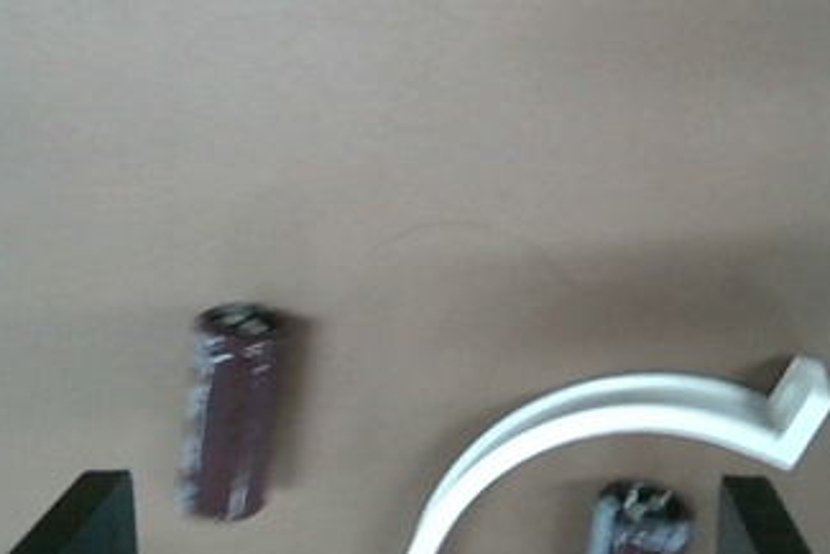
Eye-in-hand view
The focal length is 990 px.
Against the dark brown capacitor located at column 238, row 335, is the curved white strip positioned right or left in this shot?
right
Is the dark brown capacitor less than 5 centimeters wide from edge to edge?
yes
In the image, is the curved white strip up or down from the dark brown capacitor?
down
